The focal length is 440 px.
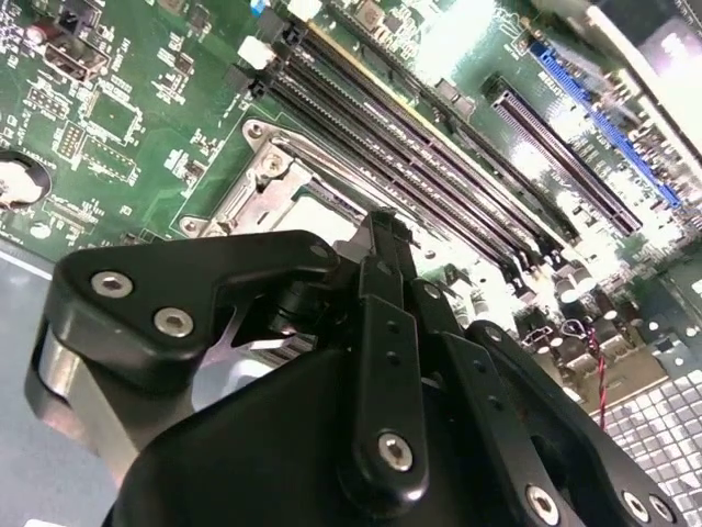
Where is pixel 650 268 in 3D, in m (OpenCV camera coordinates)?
(0.145, 0.004, 0.207)

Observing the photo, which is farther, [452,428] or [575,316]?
[575,316]

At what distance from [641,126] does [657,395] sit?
0.154m

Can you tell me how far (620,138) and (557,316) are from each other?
10.3 cm

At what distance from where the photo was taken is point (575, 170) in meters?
0.164

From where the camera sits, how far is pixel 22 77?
15.4 cm

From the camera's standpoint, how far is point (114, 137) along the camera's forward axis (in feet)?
0.553

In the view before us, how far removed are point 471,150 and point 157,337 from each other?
0.371ft

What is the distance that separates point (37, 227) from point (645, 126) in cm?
23.0

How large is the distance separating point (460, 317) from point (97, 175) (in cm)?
18.1

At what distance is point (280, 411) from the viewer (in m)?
0.071

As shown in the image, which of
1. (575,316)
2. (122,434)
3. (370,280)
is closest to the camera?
(122,434)

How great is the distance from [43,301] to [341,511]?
19.5 centimetres

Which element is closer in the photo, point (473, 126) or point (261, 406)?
point (261, 406)

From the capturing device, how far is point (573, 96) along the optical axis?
14.8 cm

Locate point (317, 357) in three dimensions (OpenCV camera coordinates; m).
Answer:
(-0.006, 0.019, 0.087)

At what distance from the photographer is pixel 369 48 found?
0.137 meters

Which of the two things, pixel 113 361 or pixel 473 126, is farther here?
pixel 473 126

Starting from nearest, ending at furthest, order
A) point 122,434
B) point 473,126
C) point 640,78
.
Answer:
point 122,434
point 640,78
point 473,126

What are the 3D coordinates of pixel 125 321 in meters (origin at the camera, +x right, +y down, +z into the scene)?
(-0.035, 0.010, 0.068)

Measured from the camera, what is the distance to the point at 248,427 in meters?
0.066

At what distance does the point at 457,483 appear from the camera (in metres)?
0.072

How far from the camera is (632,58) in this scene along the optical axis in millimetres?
84
